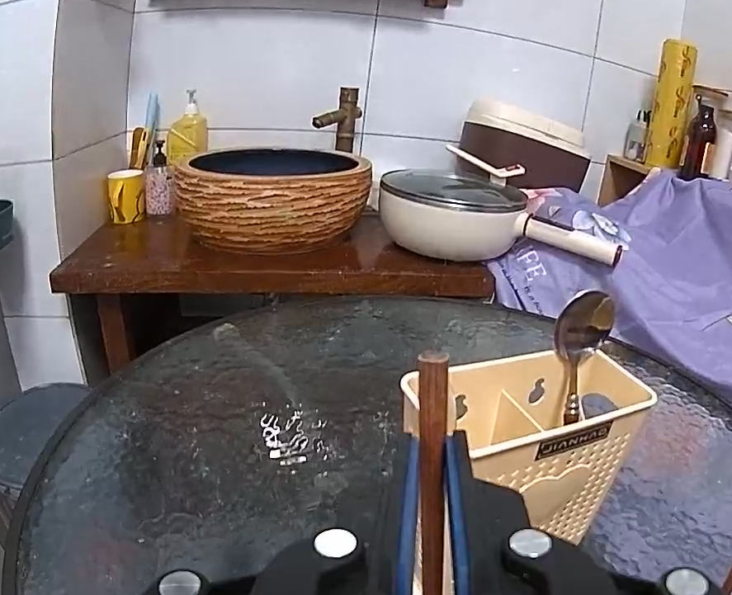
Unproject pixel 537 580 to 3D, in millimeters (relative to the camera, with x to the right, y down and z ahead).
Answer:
(25, 44, 66)

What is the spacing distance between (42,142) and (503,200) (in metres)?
0.854

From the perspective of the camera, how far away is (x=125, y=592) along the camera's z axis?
282mm

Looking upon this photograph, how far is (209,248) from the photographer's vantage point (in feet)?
2.979

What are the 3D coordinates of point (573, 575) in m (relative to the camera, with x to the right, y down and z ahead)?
(0.031, 0.043, 0.064)

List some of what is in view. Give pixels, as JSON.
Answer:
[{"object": "wooden chopstick", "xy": [432, 551]}]

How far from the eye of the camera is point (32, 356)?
2.918 ft

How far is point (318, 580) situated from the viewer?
7.1 centimetres

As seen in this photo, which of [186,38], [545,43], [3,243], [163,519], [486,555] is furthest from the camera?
[545,43]

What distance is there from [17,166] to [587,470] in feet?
3.184

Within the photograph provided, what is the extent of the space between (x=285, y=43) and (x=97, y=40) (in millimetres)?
451

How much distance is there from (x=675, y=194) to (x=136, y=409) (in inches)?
45.11

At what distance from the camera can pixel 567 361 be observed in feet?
1.017

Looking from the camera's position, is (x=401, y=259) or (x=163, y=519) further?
(x=401, y=259)

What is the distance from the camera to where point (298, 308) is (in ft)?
2.347

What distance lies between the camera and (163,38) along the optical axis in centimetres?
104.3

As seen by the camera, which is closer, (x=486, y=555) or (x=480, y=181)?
(x=486, y=555)

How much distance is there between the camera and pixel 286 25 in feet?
3.532
